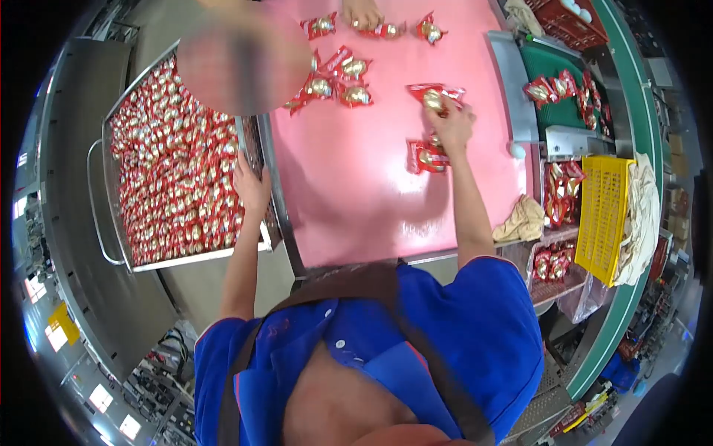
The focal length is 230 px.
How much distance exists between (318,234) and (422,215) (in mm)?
298

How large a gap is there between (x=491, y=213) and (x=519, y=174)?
159mm

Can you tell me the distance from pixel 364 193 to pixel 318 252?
220mm

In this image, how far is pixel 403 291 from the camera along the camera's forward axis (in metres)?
0.274

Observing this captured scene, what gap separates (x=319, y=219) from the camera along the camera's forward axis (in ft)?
2.049

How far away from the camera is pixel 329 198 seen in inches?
23.74

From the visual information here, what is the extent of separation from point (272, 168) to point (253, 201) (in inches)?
6.00

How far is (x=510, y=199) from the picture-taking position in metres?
0.593

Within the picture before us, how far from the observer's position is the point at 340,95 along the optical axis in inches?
19.99

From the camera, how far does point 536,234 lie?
0.587 meters

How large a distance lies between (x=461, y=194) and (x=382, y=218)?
23.6 cm

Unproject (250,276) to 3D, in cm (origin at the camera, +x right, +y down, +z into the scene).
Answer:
(-23.0, 10.2, 42.7)

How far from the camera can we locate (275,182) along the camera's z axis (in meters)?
0.602

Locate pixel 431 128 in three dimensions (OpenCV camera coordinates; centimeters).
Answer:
(17.4, -24.8, 51.5)

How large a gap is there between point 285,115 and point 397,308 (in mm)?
554

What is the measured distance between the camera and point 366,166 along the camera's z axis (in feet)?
1.905

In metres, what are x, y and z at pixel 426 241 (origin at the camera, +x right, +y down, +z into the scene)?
(0.185, 0.040, 0.641)

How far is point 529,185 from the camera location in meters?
0.577
